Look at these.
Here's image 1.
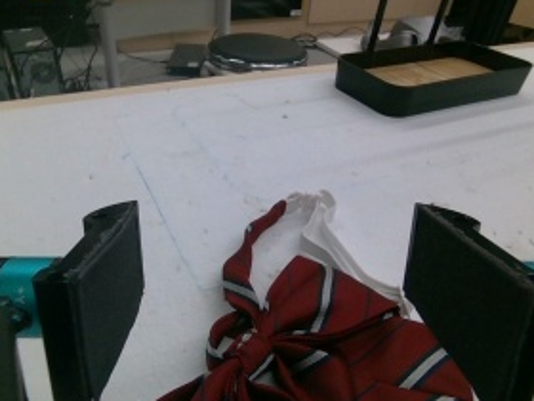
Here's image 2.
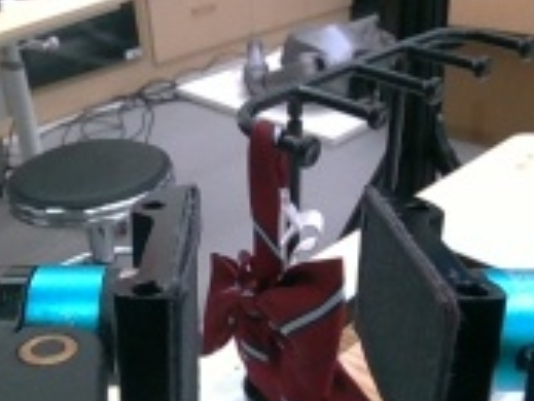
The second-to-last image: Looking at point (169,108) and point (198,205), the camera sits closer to point (198,205).
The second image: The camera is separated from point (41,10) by 152.2 cm.
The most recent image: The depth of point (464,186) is 67.6 cm.
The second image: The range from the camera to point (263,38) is 337.1 cm.
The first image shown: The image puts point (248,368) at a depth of 15.6 cm.
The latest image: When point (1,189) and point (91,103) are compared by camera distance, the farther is point (91,103).
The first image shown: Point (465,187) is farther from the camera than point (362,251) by 6.8 cm.
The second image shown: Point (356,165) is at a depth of 215.8 cm.
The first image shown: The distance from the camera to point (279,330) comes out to 17.0 cm.
